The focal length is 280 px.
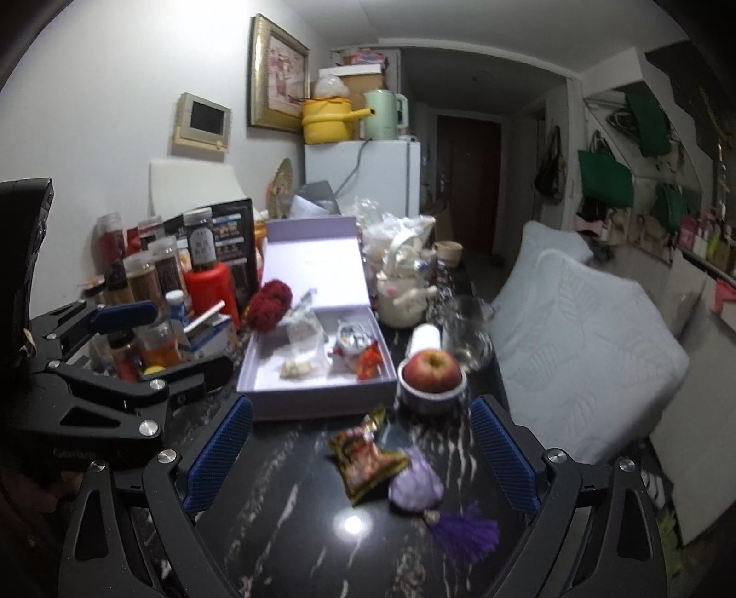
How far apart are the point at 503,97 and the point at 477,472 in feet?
10.823

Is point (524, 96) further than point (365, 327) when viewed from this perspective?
Yes

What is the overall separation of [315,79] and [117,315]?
5.127ft

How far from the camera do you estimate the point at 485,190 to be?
3.384 metres

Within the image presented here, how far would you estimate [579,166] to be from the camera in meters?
1.271

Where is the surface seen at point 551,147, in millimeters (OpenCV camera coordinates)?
(1519, -1333, 1606)

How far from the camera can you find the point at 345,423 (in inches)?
14.74

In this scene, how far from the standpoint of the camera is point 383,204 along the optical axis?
1163mm

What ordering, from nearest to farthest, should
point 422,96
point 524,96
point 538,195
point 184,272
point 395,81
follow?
1. point 184,272
2. point 395,81
3. point 524,96
4. point 538,195
5. point 422,96

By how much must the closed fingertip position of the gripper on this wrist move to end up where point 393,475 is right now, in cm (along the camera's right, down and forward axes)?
(3.2, 13.7, 13.8)

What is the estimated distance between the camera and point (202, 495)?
0.064 meters

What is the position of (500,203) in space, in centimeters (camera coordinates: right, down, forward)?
(191.0, -153.3, 337.7)

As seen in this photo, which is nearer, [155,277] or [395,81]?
[155,277]

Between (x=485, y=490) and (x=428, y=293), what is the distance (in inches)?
14.87

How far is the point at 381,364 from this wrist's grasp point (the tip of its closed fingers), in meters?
0.325

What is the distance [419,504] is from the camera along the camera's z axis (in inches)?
9.69

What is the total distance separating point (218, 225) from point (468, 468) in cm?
65.5

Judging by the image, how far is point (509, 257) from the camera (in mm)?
3273

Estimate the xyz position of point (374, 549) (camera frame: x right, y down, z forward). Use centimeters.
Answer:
(1.2, 24.0, 21.5)

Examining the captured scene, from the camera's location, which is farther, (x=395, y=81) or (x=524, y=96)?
(x=524, y=96)

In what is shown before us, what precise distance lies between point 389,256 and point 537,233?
715mm

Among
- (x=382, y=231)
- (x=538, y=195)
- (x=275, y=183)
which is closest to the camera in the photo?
(x=382, y=231)

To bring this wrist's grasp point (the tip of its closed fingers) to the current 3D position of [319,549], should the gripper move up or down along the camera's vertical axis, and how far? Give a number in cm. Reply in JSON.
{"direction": "down", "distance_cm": 20.5}

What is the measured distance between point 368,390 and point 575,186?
78.00 inches

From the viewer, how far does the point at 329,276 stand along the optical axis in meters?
0.604

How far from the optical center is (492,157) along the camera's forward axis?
3135 mm

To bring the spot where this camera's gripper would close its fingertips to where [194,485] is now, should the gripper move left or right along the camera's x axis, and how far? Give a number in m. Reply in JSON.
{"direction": "left", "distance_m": 0.050}
